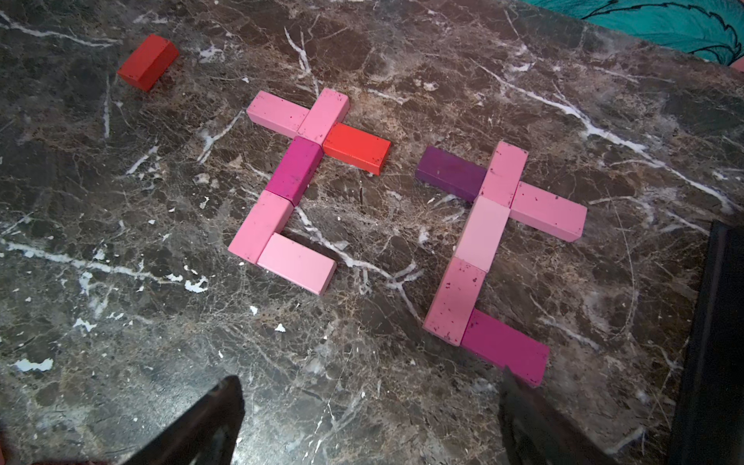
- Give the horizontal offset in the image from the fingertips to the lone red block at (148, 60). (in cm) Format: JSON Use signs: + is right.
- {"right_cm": -25.0}
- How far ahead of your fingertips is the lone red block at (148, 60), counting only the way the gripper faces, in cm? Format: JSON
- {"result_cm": 28.0}
